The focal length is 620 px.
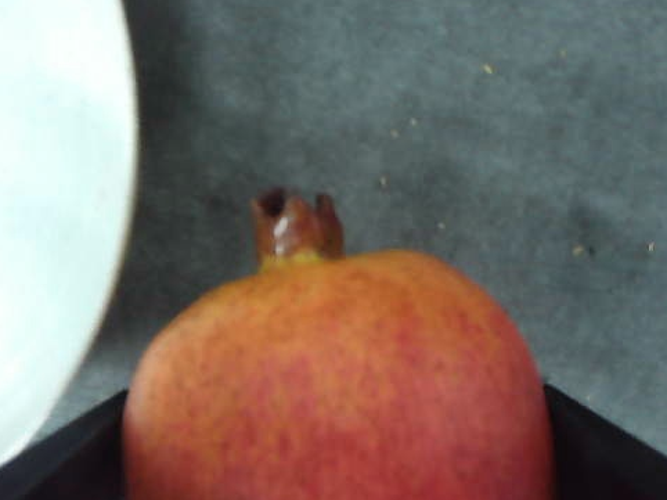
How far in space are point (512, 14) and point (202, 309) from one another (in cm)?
9.2

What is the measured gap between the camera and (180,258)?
148 mm

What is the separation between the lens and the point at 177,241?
14.7cm

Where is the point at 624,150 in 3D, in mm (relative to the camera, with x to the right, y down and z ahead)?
(64, -22, 138)

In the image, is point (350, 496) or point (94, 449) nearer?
point (350, 496)

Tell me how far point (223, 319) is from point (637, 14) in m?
0.109

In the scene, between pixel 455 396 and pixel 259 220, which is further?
pixel 259 220

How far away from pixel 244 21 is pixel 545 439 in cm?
10.4

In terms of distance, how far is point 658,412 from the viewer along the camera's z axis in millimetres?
146

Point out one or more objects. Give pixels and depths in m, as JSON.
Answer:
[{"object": "pomegranate", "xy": [338, 416], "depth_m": 0.079}]

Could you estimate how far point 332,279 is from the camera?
93 mm

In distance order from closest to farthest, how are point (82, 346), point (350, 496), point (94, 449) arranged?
point (350, 496) → point (94, 449) → point (82, 346)

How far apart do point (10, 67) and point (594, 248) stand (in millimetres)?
135

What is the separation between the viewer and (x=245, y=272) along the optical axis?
14.7 centimetres

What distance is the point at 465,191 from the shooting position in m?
0.141

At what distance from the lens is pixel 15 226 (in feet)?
0.464

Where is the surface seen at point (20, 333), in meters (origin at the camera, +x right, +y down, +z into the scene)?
(-0.070, 0.019, 0.141)

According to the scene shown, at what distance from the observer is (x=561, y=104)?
0.137 metres
